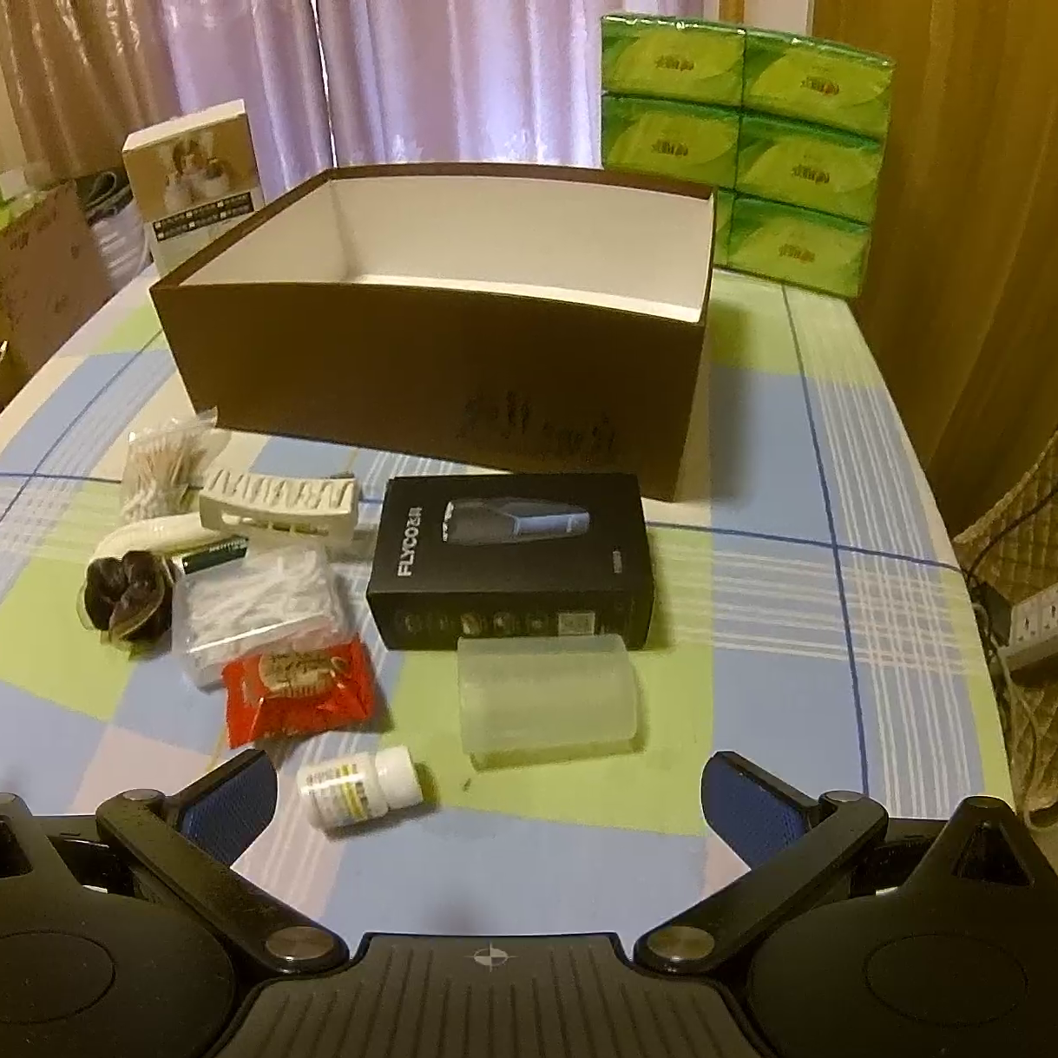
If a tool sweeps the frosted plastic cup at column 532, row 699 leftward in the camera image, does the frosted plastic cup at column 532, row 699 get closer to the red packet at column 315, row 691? Yes.
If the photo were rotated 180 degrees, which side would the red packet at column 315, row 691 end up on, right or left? Right.
